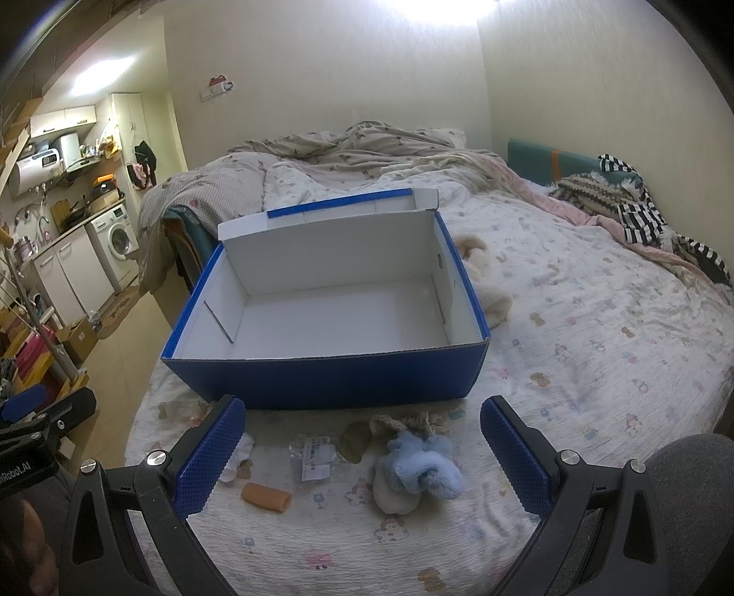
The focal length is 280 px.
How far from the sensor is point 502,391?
1.005ft

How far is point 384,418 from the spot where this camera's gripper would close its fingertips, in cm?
14.1

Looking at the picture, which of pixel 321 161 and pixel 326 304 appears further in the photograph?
pixel 321 161

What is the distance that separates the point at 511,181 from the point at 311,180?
85.8cm

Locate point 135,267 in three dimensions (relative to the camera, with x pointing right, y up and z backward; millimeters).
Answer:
(-2479, 547, -2260)

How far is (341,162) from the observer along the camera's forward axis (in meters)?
1.38

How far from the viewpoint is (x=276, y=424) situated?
308 millimetres

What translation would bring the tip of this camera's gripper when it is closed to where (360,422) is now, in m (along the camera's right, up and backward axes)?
(-0.006, -0.080, -0.172)

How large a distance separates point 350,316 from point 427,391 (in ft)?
0.58

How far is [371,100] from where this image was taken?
4.457 feet

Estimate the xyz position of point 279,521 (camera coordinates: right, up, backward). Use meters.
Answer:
(-0.082, -0.195, -0.210)

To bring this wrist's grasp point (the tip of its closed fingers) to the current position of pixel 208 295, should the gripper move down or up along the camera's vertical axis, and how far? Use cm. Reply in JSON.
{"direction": "up", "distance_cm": 6.8}

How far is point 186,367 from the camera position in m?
0.25

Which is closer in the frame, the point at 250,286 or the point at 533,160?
the point at 250,286

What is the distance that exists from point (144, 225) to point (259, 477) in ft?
2.99

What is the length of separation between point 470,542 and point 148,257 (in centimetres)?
95.0

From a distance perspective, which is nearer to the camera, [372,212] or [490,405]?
[490,405]

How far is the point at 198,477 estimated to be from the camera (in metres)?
0.07

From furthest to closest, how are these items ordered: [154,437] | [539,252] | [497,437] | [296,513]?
[539,252], [154,437], [296,513], [497,437]

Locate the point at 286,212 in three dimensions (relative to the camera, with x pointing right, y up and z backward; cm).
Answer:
(-18.2, 24.4, -59.8)

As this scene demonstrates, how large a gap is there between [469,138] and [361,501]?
6.659ft

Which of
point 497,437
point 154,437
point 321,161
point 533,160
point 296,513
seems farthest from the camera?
point 321,161

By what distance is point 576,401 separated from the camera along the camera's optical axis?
0.26 meters

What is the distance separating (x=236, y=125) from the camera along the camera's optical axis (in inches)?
52.83

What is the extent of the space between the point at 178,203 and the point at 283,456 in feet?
2.11

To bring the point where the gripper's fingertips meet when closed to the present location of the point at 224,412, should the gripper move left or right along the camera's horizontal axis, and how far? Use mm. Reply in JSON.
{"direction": "left", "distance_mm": 53}

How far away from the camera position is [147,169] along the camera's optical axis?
2193 millimetres
